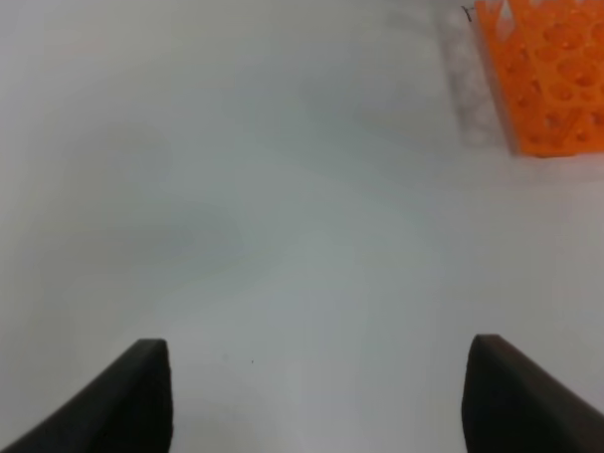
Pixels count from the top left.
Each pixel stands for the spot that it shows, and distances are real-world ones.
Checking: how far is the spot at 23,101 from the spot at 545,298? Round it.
It's about 41cm.
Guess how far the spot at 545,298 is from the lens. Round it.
40cm.
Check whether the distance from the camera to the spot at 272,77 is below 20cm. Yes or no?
No
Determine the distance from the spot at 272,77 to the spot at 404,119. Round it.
Around 12cm, point to point.
